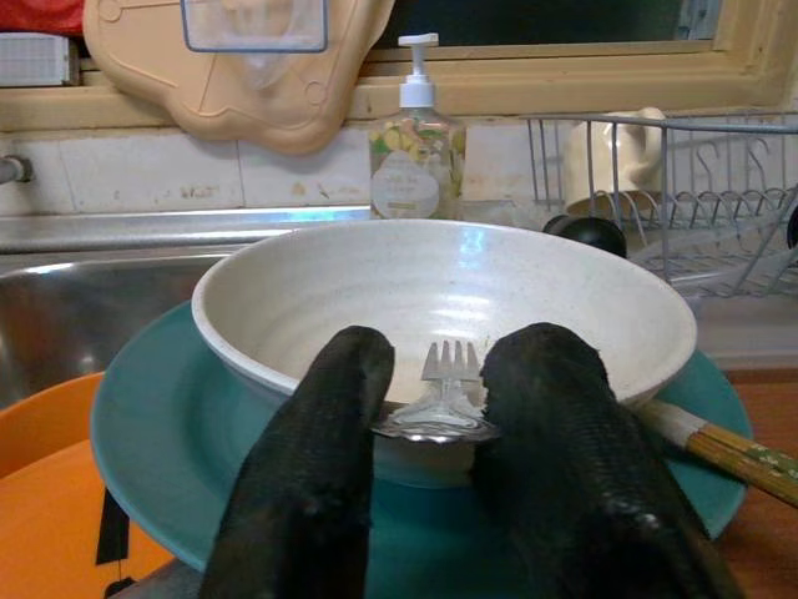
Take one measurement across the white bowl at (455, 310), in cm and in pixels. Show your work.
True size ≈ 15.4 cm
Edges: (193, 314), (688, 308)
Apparent size = √((688 - 193)² + (314 - 308)²) = 495 px
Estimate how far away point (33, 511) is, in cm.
33.4
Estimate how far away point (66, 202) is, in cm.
54.0
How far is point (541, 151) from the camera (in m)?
0.51
